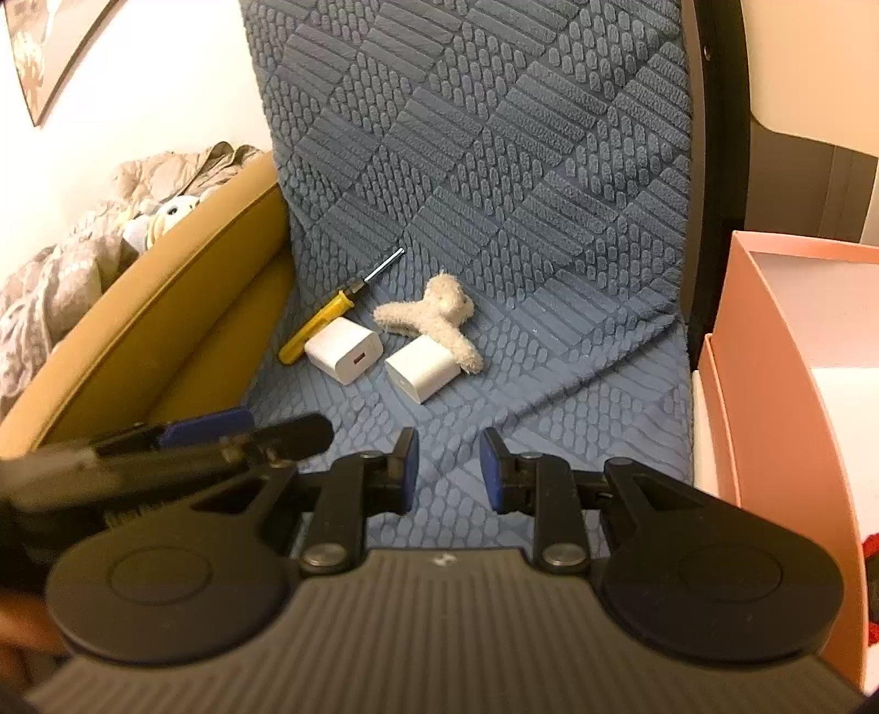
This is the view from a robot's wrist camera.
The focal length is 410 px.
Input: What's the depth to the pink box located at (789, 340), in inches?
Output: Roughly 5.1 inches.
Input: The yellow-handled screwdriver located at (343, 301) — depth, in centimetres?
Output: Roughly 36.6 centimetres.
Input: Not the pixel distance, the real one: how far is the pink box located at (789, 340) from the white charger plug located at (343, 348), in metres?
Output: Roughly 0.311 metres.
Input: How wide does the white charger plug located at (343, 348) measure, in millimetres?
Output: Roughly 53 millimetres.
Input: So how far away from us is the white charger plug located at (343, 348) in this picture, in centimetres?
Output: Roughly 33.6 centimetres.
